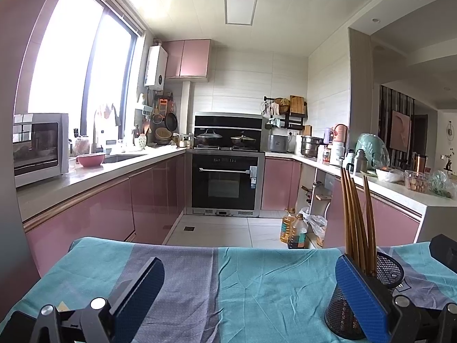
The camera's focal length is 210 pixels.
> I need the width of the oven at column 223, row 182.
[a] 20 cm
[b] 10 cm
[c] 43 cm
[d] 89 cm
d
> Please compare the cloth at column 235, row 341 and the oven at column 223, row 182 and say which is nearer to the camera.
[a] the oven
[b] the cloth
b
